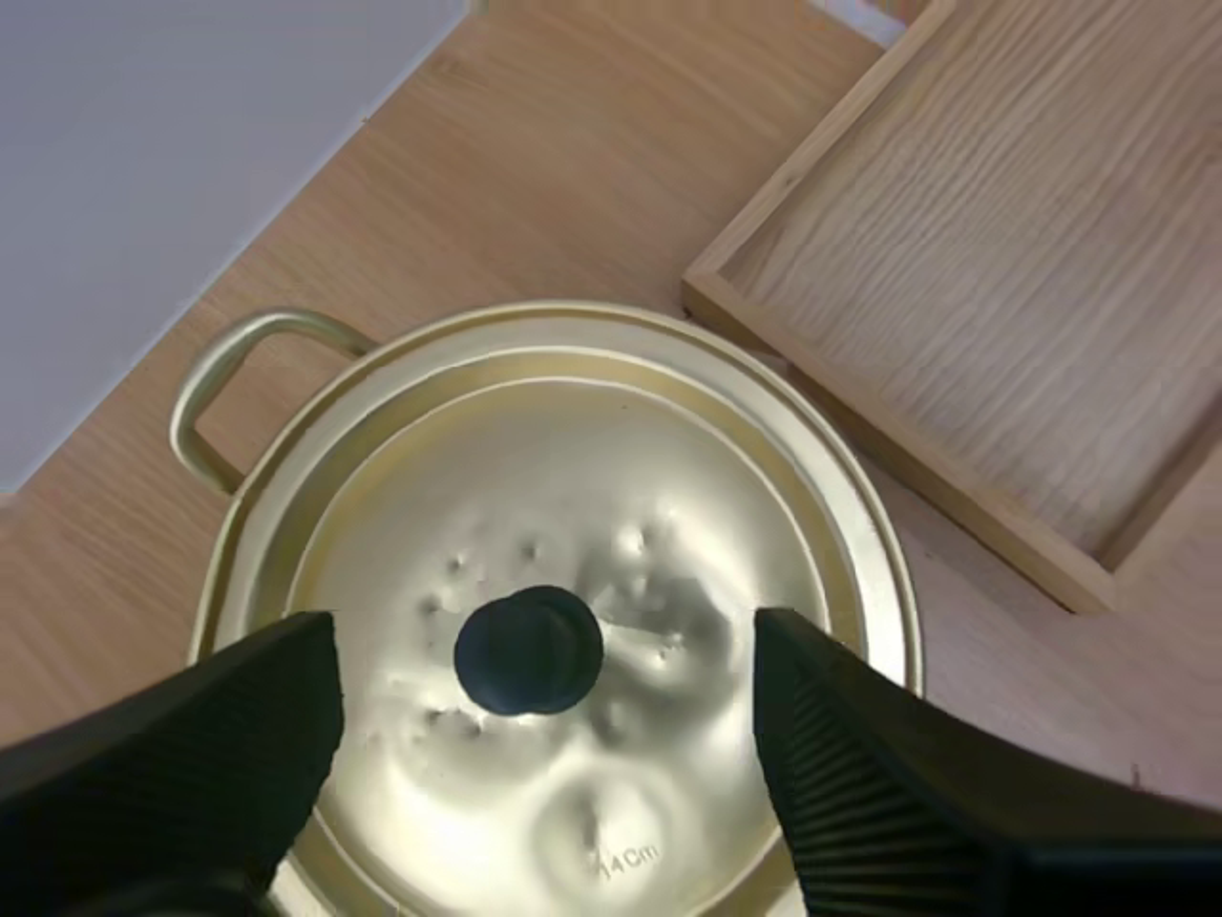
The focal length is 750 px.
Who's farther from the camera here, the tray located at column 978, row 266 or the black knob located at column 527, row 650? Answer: tray
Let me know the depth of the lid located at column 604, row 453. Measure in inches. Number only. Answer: 7.3
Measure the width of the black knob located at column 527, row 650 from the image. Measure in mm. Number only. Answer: 32
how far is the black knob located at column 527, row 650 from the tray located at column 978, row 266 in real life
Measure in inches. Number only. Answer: 7.7
